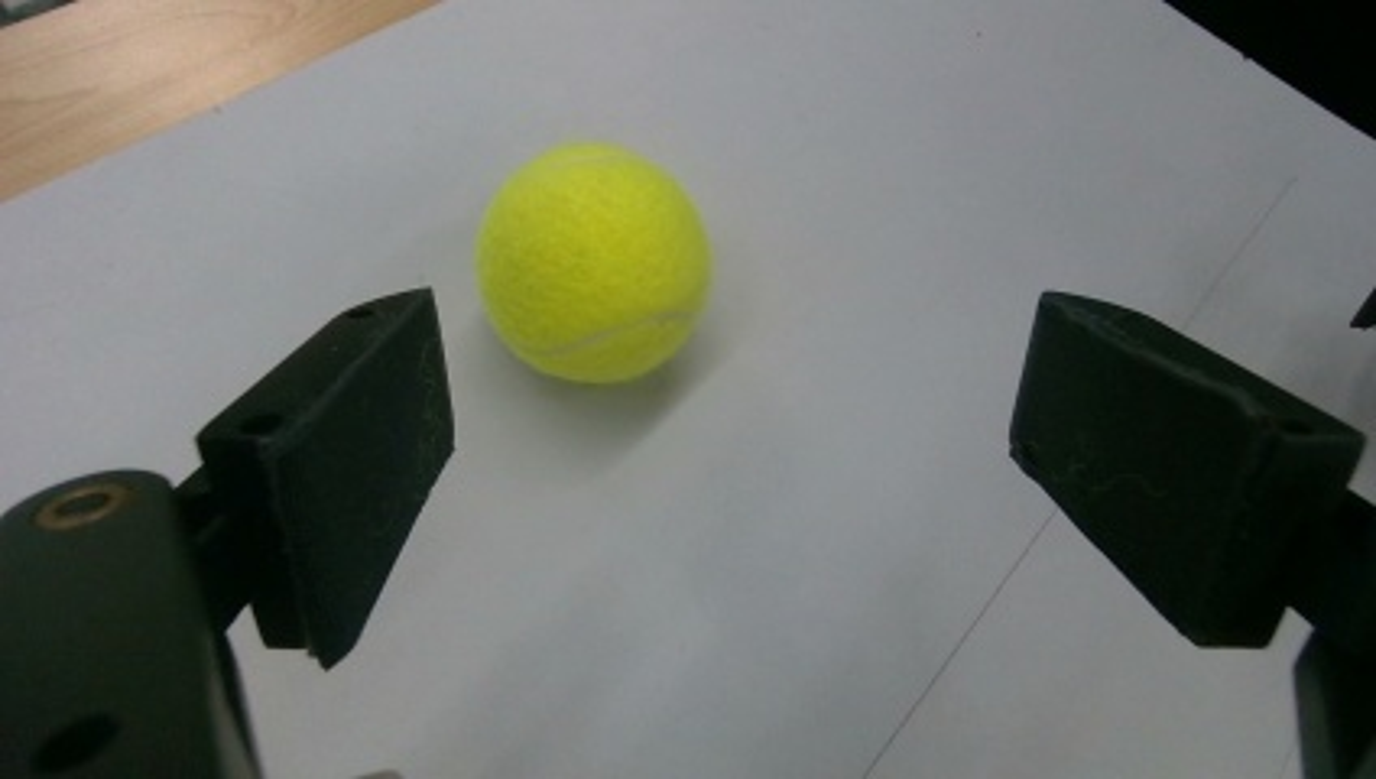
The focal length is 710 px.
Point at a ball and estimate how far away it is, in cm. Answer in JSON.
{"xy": [595, 261], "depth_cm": 17.2}
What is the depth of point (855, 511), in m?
0.219
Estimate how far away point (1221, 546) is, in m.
0.071
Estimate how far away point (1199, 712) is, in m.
0.211
